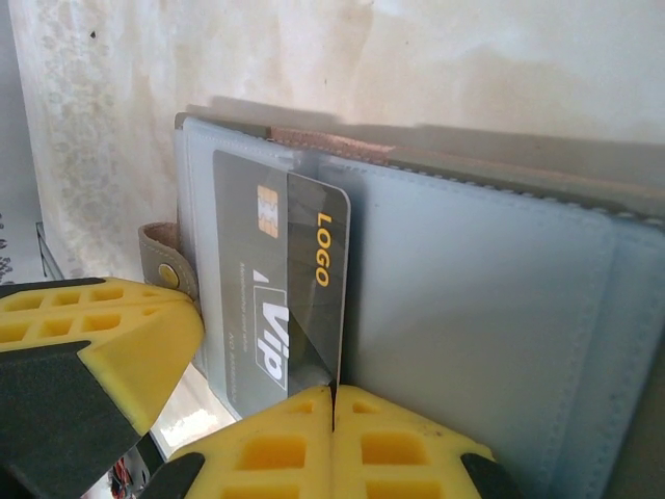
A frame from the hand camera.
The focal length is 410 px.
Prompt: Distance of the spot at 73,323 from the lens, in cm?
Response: 12.2

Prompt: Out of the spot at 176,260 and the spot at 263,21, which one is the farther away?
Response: spot at 176,260

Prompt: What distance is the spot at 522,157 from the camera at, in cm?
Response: 6.3

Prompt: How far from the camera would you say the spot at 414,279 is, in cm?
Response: 7.2

